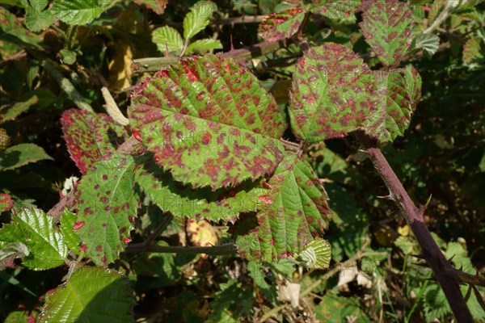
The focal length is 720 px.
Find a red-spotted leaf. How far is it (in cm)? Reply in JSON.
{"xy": [208, 122], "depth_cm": 30.6}
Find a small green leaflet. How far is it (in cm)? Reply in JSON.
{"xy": [315, 254], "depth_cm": 34.6}
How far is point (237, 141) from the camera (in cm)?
30.5
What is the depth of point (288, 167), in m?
0.314
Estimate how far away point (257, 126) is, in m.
0.311
